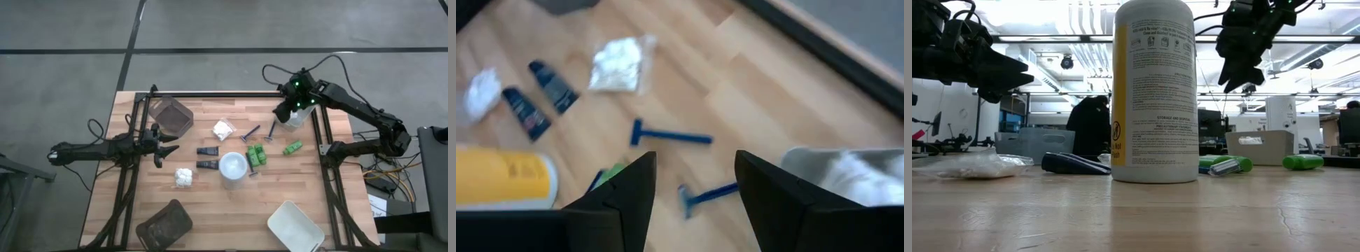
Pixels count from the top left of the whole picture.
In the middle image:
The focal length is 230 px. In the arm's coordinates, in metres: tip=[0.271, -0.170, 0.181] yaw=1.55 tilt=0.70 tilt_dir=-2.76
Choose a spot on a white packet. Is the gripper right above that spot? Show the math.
White packet: at (862, 175)
Where the gripper would land: (733, 179)
Gap right in the picture ≈ 0.114 m
Gap up in the picture ≈ -0.001 m
Picture right, in the arm's axes = (cos(yaw), sin(yaw)) = (cos(1.55), sin(1.55)) = (0.021, 1.000)
Picture up, in the arm's axes = (-sin(yaw), cos(yaw)) = (-1.000, 0.021)
Move = gap right × picture right + gap up × picture up = 0.114 × (0.021, 1.000) + (-0.001) × (-1.000, 0.021) = (0.003, 0.114) m
New position = tip + move = (0.271, -0.170) + (0.003, 0.114) = (0.274, -0.056) m
Length of the move = √(0.003² + 0.114²) = 0.114 m
Lined up (within 0.02 m)? 0.114 ≥ 0.02, so no
